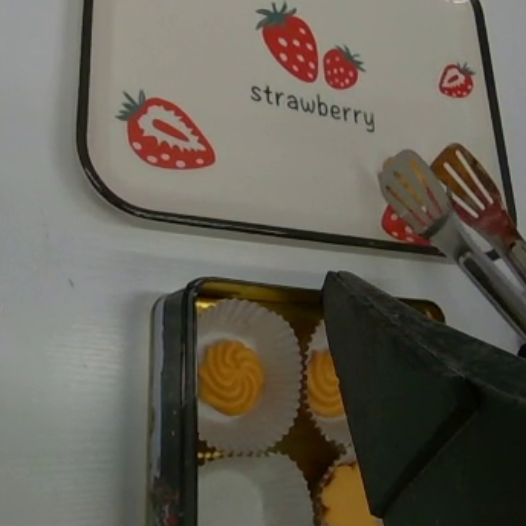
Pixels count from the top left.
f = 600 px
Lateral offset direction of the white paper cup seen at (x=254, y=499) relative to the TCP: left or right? For the white paper cup seen at (x=254, y=499), it's right.
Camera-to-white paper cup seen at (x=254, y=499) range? It's about 32.8 cm away.
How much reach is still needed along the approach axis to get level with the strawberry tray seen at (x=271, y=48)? About 28.0 cm.
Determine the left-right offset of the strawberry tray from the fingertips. Looks like 7.1 cm to the right.
